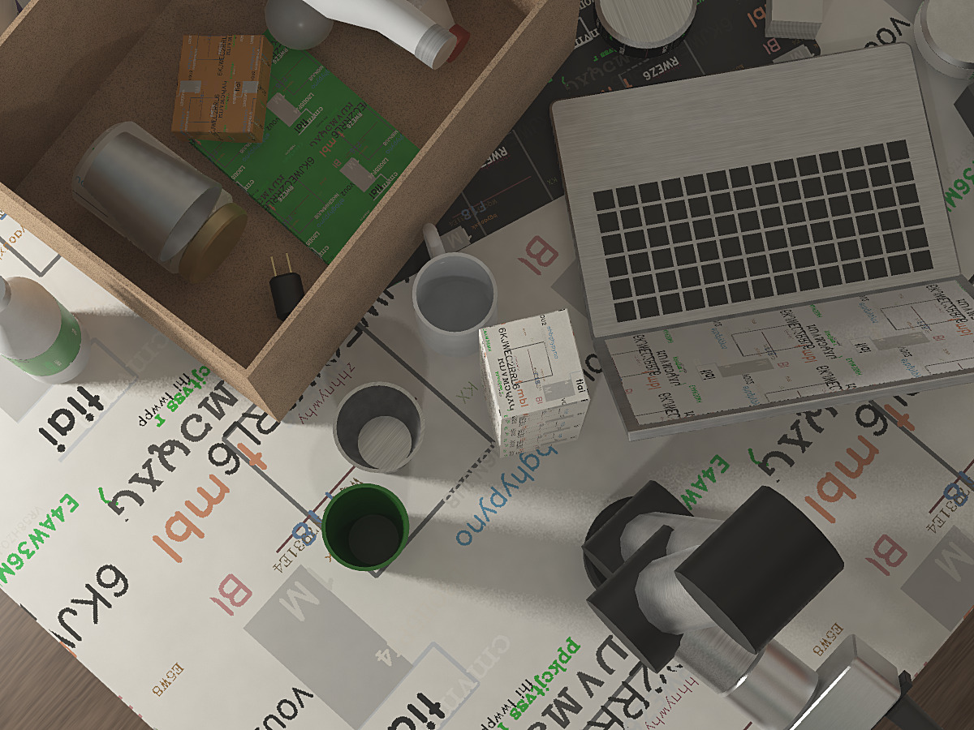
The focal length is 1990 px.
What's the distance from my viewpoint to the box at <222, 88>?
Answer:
1.6 m
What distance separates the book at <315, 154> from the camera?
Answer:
1.6 m
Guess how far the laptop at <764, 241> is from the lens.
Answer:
1.6 m
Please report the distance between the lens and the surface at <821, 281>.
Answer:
1.6 m
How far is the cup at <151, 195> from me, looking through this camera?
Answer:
1.5 m
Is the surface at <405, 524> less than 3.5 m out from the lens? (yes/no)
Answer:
yes
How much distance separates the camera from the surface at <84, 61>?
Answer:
1.6 m
